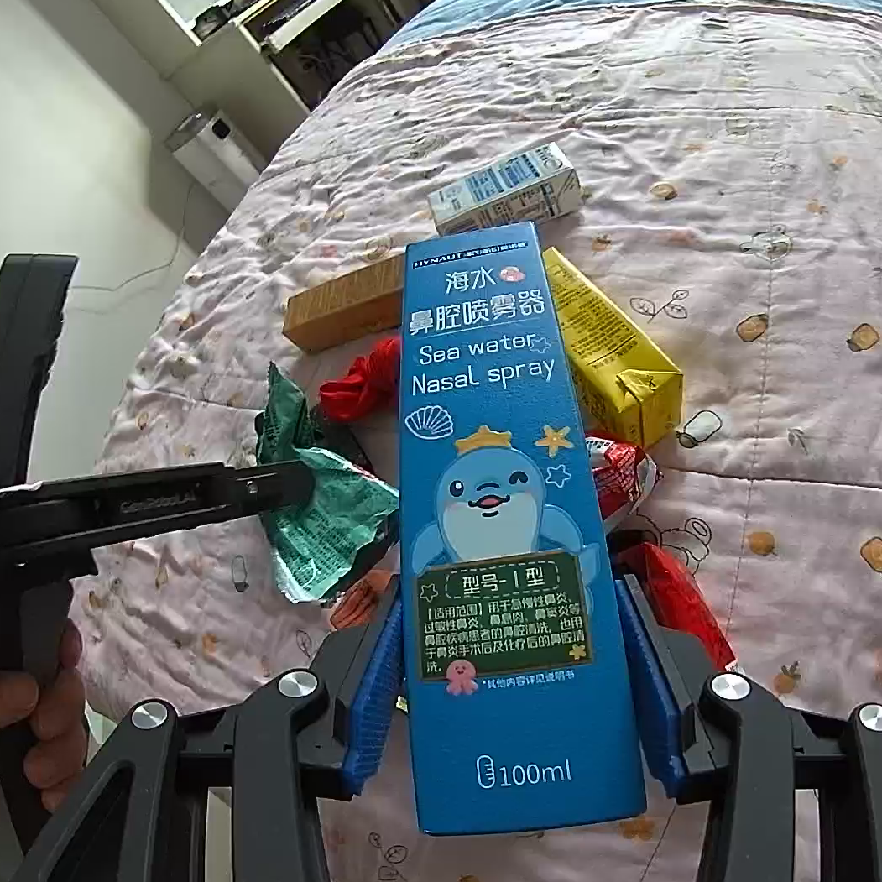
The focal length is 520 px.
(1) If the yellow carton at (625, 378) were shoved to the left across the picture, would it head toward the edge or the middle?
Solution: the middle
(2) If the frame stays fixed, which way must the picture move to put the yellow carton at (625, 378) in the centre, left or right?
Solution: left
